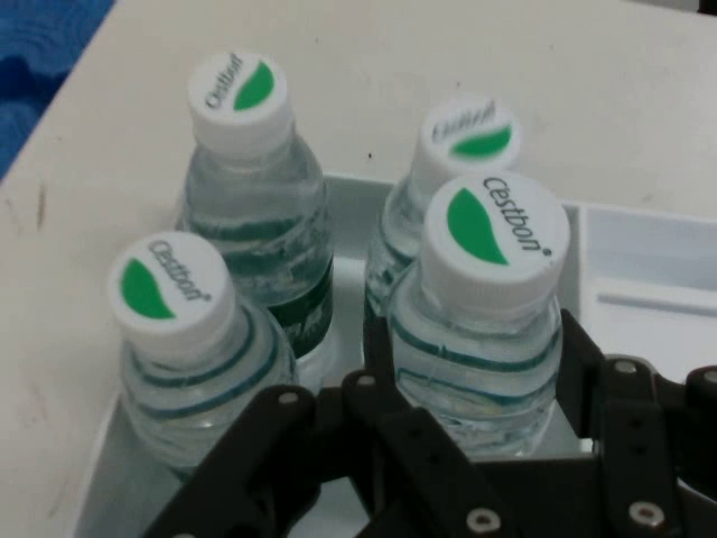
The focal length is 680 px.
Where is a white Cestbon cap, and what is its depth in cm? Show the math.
Location: (496, 230)
Edge pixels: (481, 315), (508, 171)
Size in pixels = sqrt((508 - 481)**2 + (315 - 171)**2) = 147 px
Physical size ~ 3.7 cm
Depth = focal length * physical size / size in pixels = 680 * 3.7 / 147 = 17.1 cm
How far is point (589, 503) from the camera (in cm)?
10.8
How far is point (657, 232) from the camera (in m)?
0.336
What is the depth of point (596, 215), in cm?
33.0
